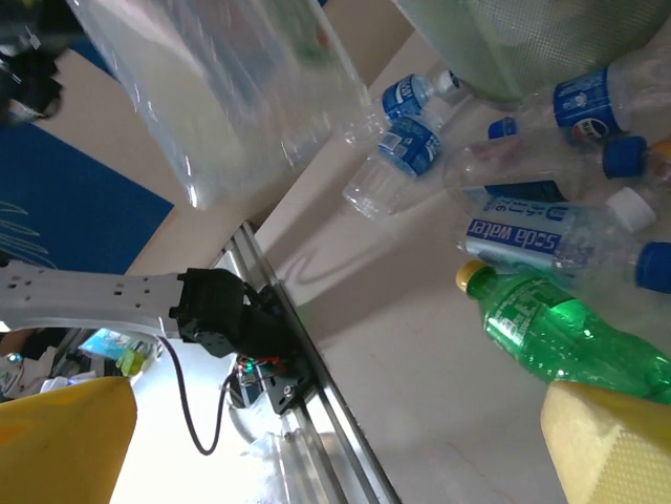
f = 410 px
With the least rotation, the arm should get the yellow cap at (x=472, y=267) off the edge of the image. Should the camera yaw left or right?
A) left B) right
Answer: A
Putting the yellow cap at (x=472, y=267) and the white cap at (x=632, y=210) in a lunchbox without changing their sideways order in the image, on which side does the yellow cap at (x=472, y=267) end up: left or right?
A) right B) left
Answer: B
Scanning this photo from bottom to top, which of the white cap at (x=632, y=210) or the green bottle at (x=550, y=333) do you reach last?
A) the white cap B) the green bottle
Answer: A
